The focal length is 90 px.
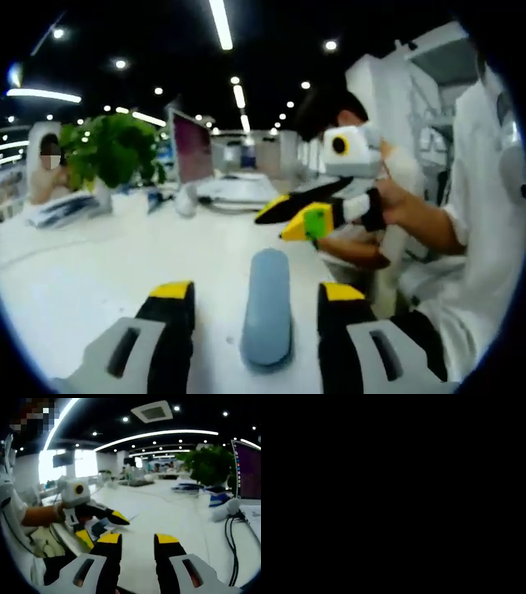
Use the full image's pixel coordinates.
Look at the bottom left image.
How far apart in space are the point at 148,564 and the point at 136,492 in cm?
50.7

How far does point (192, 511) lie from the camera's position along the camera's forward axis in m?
0.251

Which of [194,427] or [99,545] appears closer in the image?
[99,545]

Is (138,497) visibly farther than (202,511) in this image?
Yes

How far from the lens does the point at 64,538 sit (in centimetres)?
17.4

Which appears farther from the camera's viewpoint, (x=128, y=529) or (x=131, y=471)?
(x=131, y=471)

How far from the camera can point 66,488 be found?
178 millimetres

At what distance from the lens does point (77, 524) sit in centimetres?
15.7

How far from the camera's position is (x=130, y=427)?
3.080 meters

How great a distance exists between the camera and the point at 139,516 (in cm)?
27.9

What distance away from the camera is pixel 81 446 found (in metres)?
4.094

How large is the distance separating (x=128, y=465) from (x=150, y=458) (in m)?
4.057

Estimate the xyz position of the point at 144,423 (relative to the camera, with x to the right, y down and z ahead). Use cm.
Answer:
(50.5, -286.1, 281.7)

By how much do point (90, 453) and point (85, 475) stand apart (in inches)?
55.90

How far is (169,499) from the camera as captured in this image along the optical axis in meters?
0.396

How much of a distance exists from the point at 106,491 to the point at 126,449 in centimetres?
565.9

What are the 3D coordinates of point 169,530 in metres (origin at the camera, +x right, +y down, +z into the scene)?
(0.089, 0.081, 0.192)

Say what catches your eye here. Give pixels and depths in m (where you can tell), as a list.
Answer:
- monitor [252, 469]
- white paper [256, 521]
- plant [207, 467]: 0.267 m
- punch [96, 527]: 0.175 m
